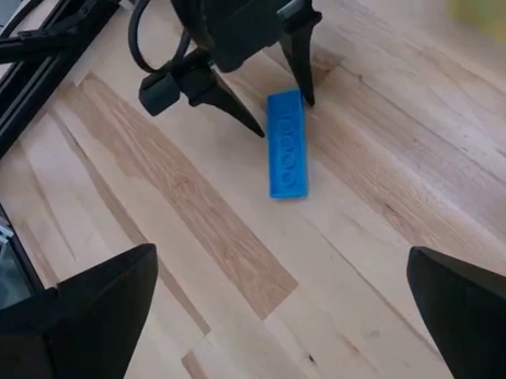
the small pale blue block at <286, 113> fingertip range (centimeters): 23
